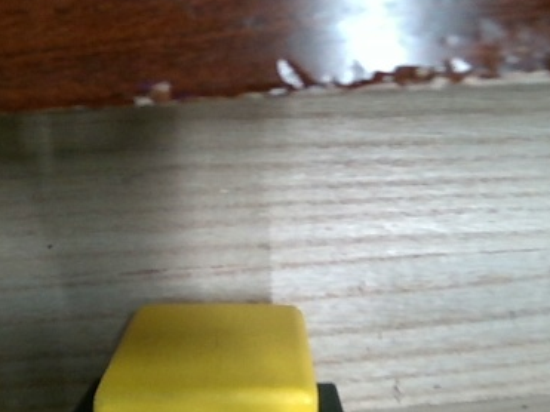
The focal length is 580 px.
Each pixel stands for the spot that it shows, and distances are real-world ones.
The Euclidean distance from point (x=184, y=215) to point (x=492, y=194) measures 4.0 inches.
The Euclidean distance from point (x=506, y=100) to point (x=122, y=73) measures 5.5 inches.
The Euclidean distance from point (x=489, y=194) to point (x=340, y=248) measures 2.1 inches.
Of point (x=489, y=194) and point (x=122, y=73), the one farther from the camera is point (x=489, y=194).
